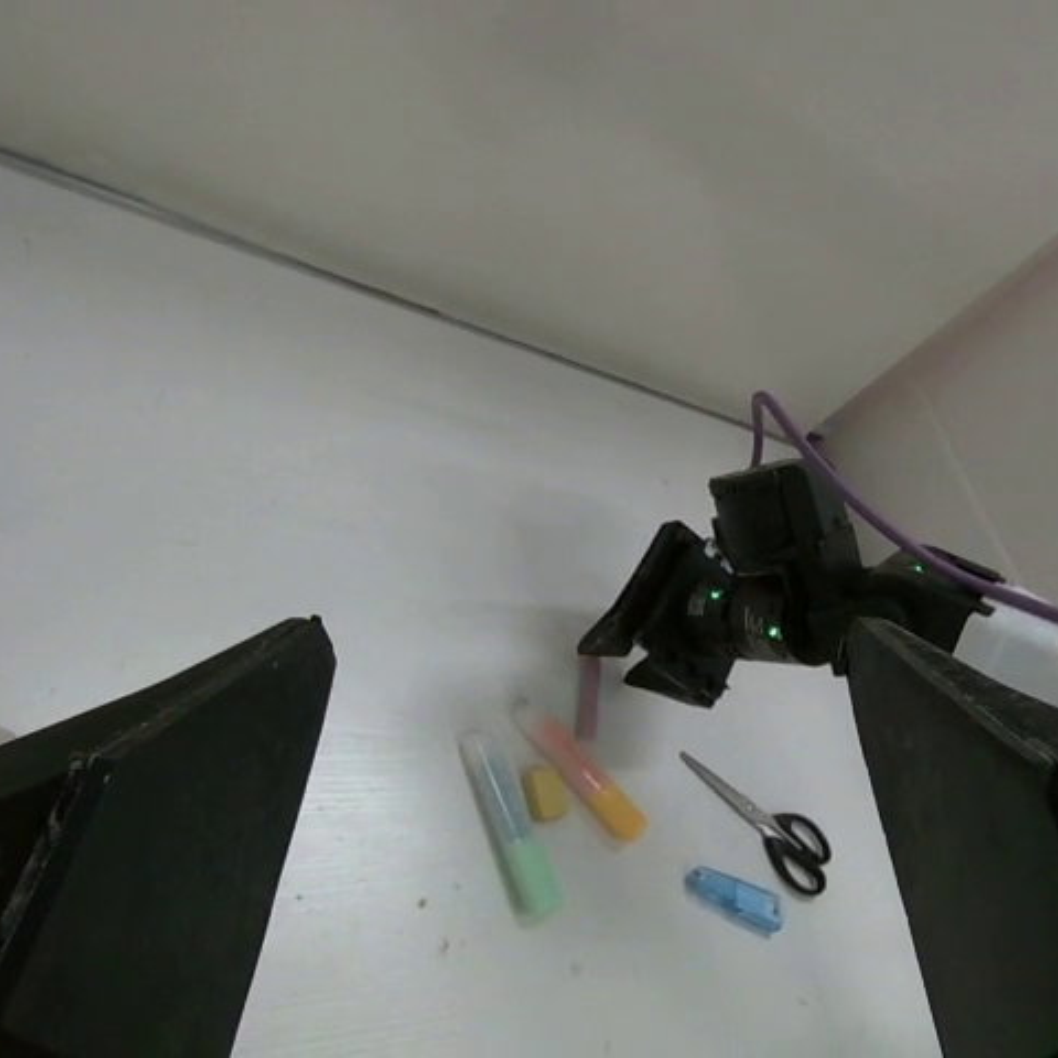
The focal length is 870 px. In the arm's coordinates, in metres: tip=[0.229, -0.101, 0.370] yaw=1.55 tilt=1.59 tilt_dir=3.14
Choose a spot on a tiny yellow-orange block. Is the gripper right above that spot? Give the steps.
Tiny yellow-orange block: pixel (543, 787)
Spot straight below the gripper: (118, 1014)
Error right in the image ~ 0.203 m
Error up in the image ~ 0.156 m
Image right, in the arm's axes = (cos(yaw), sin(yaw)) = (cos(1.55), sin(1.55)) = (0.021, 1.000)
Image up, in the arm's axes = (-sin(yaw), cos(yaw)) = (-1.000, 0.021)
Move = error right * image right + error up * image up = 0.203 * (0.021, 1.000) + 0.156 * (-1.000, 0.021) = (-0.152, 0.206) m
New position = tip + move = (0.229, -0.101) + (-0.152, 0.206) = (0.077, 0.105) m
Length of the move = sqrt((-0.152)**2 + 0.206**2) = 0.256 m
Lined up (within 0.02 m)? 0.256 >= 0.02, so no
